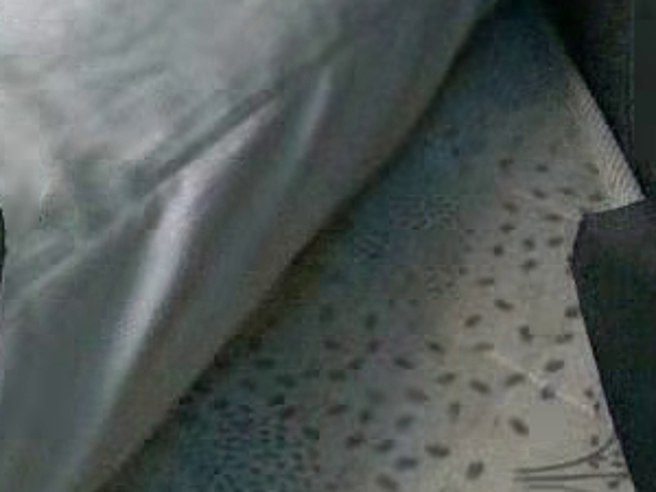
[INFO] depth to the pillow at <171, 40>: 297 millimeters.
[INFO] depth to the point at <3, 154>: 246 millimeters.
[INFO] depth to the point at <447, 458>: 337 millimeters.
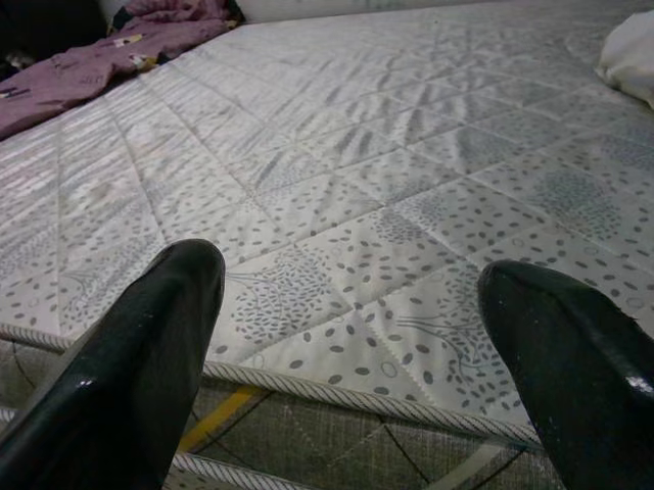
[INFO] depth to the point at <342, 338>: 269 millimeters.
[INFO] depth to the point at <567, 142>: 453 millimeters.
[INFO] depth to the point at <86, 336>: 64 millimeters.
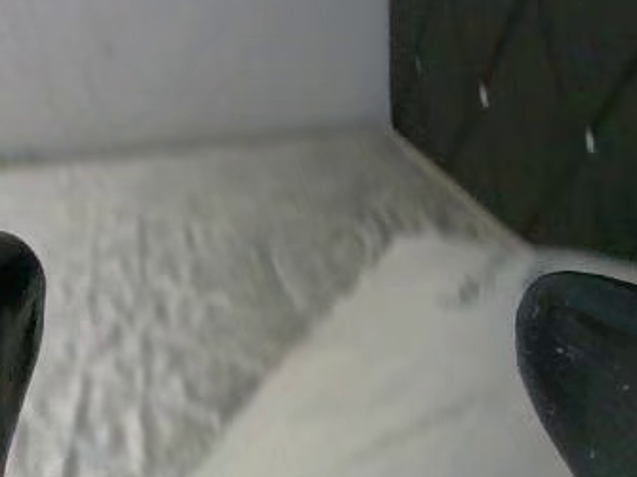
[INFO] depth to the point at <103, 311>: 900 millimeters.
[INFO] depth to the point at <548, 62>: 901 millimeters.
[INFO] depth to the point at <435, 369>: 508 millimeters.
